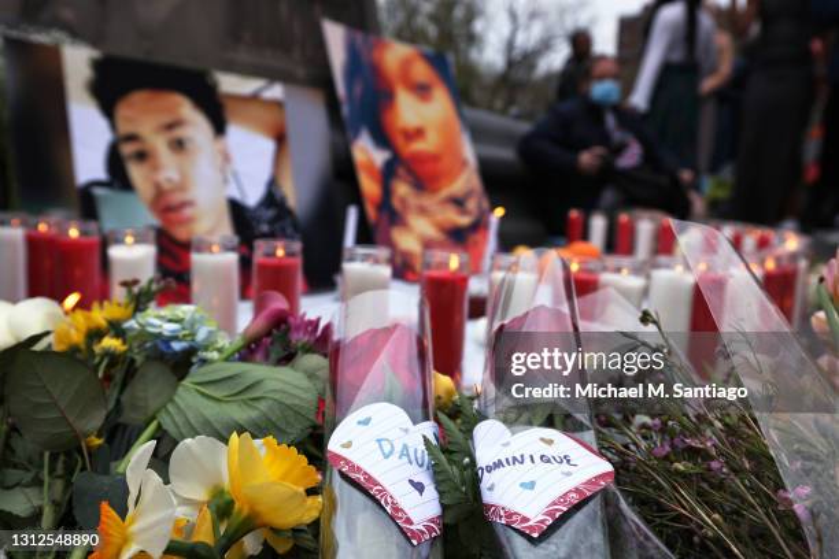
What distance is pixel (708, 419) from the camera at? Estimated at 1.476 m.
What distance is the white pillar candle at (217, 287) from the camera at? Estimated at 2.139 m.
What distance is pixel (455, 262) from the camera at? Estimated at 2.092 m.
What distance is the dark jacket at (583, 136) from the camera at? Estimated at 4.454 m.
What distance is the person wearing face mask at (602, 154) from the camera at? Estimated at 4.320 m.
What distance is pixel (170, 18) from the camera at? Estimated at 2.783 m.
